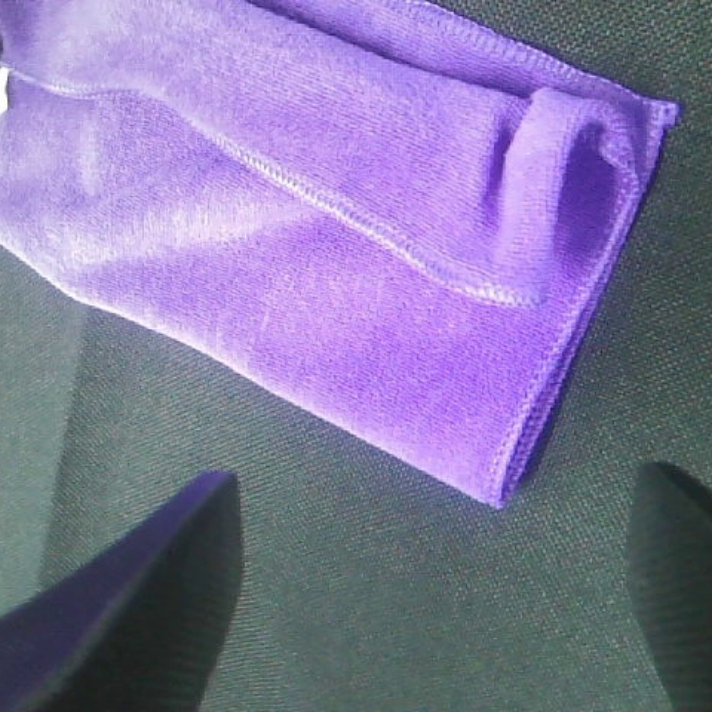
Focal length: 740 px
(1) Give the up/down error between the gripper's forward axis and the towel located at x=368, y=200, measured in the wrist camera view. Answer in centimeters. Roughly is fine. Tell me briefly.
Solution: A correction of 3 cm up.
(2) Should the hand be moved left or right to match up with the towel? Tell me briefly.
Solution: Left, that's it.
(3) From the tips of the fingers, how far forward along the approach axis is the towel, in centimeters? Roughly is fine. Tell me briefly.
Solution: 12 cm.
